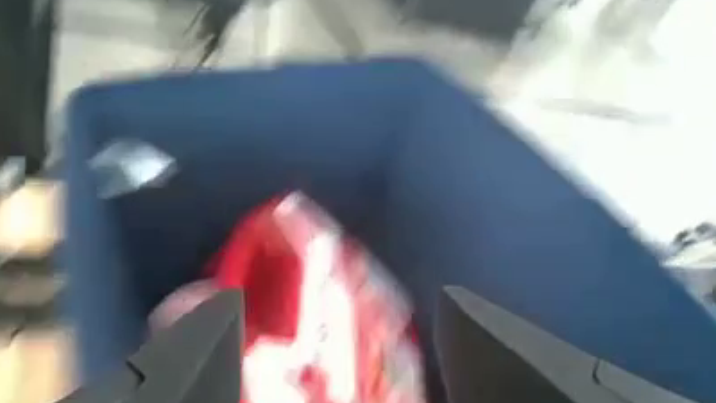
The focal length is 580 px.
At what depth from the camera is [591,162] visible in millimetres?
3358

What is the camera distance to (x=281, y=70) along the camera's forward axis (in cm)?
40.0

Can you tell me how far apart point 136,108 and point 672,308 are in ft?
1.083

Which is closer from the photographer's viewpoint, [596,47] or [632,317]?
[632,317]

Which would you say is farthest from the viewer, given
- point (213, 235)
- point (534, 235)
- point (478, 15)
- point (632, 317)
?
point (478, 15)

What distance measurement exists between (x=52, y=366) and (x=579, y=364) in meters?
0.486

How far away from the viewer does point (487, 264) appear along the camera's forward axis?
0.418 metres

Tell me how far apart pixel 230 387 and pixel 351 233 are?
422 millimetres

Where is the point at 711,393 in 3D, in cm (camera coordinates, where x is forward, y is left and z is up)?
(29.8, -16.7, -9.2)

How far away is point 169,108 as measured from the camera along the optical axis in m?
0.379

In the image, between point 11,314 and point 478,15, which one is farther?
point 478,15

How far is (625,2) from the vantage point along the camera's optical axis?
4705 mm

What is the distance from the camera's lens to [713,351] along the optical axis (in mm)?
299

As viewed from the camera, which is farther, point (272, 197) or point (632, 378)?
point (272, 197)

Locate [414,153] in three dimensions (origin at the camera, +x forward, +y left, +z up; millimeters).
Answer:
(468, -42, 38)

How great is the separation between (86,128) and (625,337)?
0.337 metres

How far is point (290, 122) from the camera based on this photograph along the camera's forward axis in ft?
1.388

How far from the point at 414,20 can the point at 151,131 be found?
3.578m

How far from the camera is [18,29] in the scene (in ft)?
2.712

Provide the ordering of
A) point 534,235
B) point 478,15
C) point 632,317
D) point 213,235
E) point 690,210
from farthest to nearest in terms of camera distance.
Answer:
point 478,15, point 690,210, point 213,235, point 534,235, point 632,317

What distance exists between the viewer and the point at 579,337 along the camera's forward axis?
35.9cm

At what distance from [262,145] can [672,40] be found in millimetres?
4992

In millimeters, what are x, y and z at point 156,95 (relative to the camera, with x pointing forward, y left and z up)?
(371, 133, 70)
